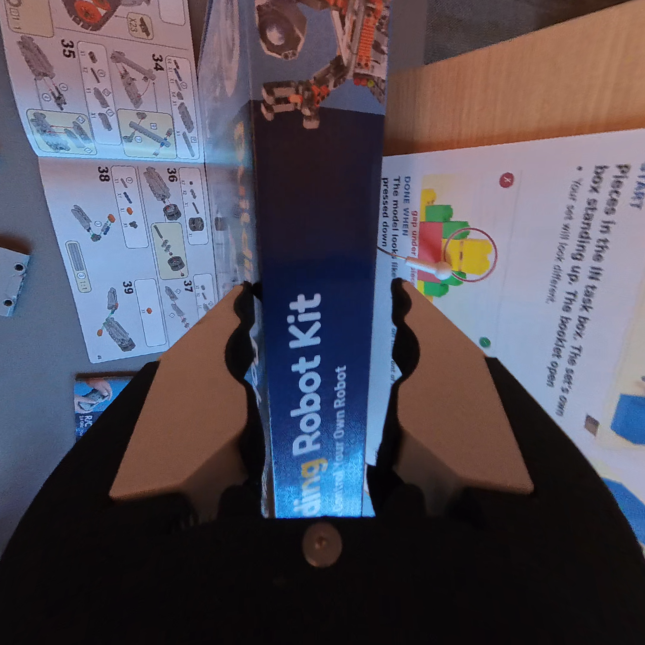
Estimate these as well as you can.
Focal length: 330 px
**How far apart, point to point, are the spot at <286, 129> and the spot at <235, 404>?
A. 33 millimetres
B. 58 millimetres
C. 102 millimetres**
C

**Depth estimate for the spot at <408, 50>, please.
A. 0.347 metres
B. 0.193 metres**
A

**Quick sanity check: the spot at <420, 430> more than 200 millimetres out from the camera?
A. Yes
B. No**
B

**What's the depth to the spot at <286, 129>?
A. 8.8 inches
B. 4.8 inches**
B

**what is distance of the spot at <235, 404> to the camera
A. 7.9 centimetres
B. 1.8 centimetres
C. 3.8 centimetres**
A

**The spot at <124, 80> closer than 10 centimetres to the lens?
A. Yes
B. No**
B

